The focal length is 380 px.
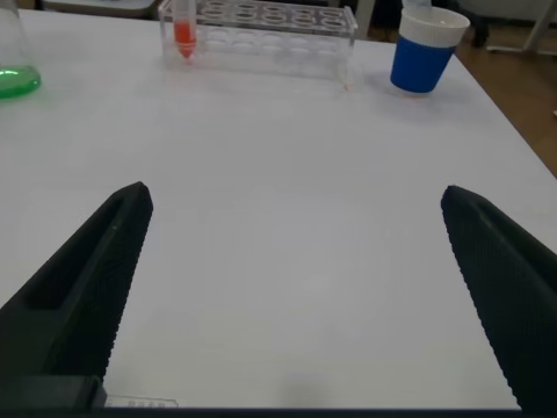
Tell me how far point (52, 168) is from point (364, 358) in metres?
0.300

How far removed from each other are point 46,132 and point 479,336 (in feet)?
1.357

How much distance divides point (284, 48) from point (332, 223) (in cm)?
29.2

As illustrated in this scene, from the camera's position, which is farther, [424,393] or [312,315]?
[312,315]

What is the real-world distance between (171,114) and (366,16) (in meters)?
1.561

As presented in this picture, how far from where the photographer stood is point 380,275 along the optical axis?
0.925ft

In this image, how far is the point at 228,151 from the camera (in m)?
0.373

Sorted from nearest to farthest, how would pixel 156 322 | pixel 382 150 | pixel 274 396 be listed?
pixel 274 396
pixel 156 322
pixel 382 150

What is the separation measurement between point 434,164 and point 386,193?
0.261 feet

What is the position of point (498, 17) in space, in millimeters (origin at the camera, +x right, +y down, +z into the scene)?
(1886, -1637, 3265)

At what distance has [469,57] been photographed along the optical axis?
2647mm

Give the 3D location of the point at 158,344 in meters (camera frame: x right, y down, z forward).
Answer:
(-0.073, 0.083, 0.227)

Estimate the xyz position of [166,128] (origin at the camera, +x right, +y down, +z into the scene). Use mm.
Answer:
(-117, -84, 391)

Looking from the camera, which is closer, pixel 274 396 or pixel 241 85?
pixel 274 396

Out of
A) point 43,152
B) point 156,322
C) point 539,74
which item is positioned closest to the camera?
point 156,322

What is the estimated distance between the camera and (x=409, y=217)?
330 mm

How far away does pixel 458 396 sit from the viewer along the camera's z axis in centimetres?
22.3

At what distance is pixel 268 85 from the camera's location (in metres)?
0.480

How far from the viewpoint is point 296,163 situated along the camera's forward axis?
0.369 m

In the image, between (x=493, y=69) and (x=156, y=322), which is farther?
(x=493, y=69)

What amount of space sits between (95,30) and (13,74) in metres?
0.210

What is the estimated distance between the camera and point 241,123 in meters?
0.412

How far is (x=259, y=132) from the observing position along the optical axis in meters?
0.402
